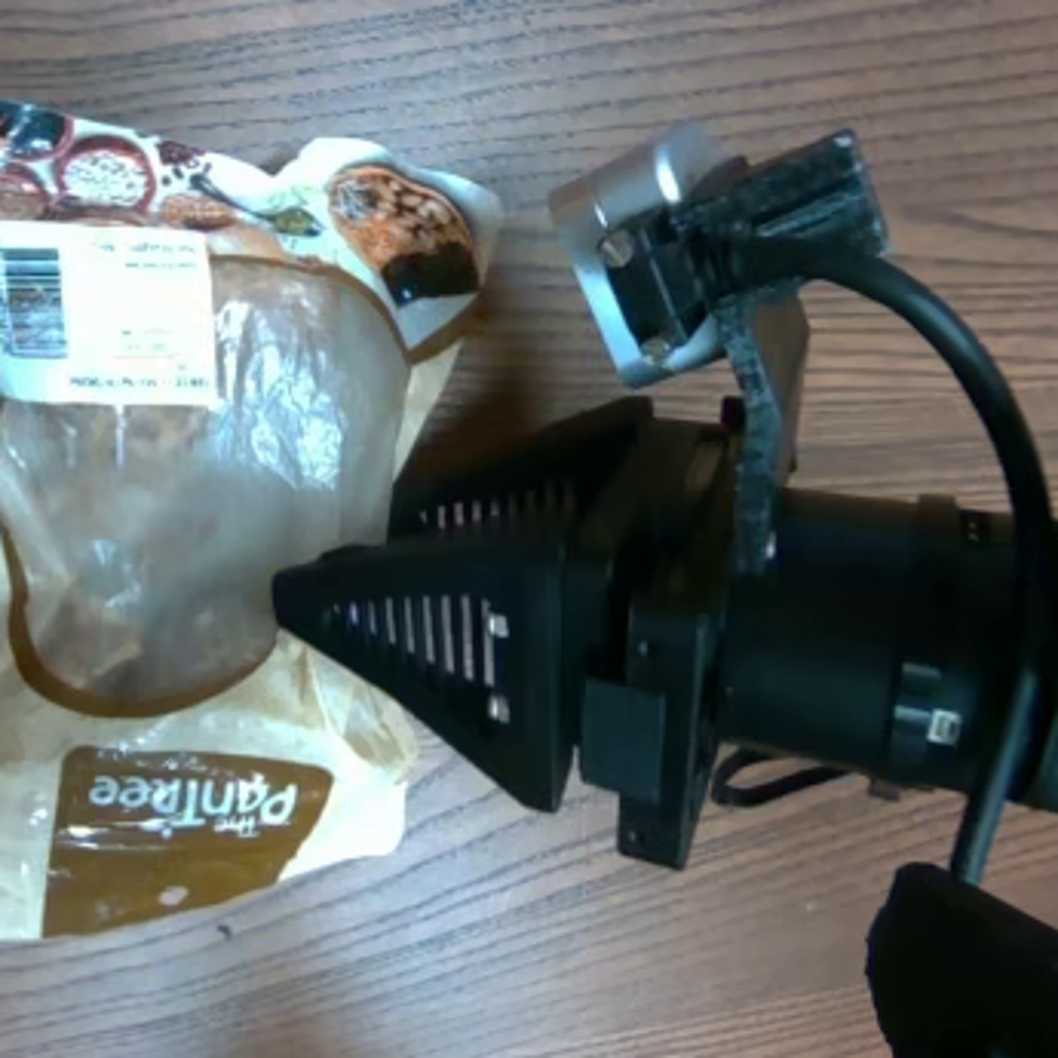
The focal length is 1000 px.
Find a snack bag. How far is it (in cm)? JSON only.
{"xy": [167, 317], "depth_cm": 21.7}
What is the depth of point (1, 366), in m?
0.220
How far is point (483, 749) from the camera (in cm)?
21.0
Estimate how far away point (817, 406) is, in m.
0.319
